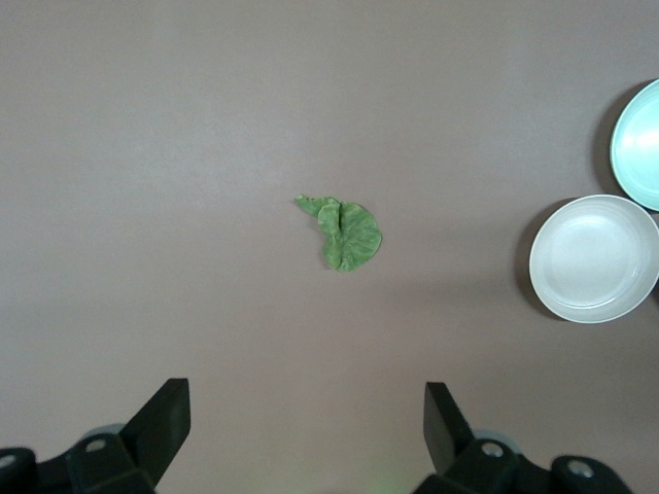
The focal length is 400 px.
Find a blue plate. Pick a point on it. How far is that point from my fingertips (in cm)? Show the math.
Where the fingertips would meet: at (307, 402), depth ≈ 16.4 cm
Blue plate: at (634, 141), depth ≈ 58.1 cm
Ahead = object depth - fingertip depth = 58.1 - 16.4 = 41.7 cm
Right of the fingertips ≈ 45.4 cm
Down from the fingertips ≈ -22.4 cm
Straight-line distance = √(ahead² + right² + down²) = √(41.7² + 45.4² + (-22.4)²) = 65.6 cm
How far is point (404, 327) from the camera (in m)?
0.648
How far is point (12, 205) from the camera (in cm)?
64.0
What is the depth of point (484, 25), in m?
0.575
